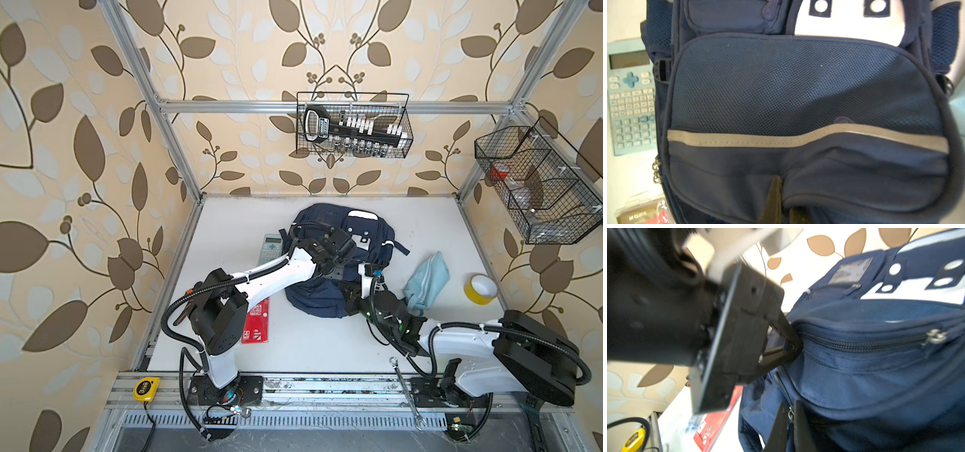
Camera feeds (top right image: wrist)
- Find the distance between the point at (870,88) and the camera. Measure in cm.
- approximately 9.5 cm
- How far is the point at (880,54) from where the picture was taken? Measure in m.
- approximately 0.102 m
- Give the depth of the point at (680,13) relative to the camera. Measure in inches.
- approximately 4.9 in
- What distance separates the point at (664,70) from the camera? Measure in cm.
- approximately 15.7 cm
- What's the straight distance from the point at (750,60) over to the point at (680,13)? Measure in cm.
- approximately 8.9 cm
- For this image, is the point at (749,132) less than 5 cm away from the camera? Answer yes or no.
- no
